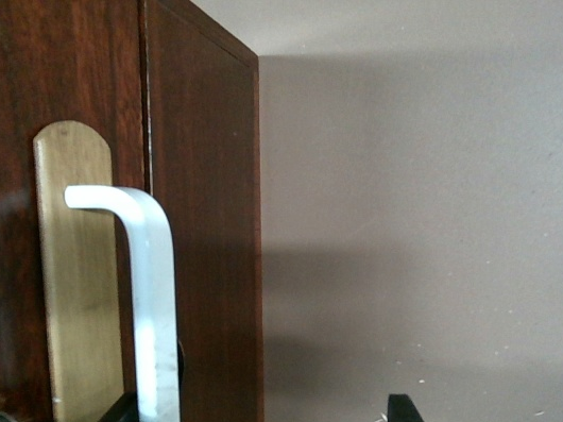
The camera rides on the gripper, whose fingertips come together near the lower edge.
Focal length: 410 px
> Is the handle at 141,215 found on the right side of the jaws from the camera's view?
no
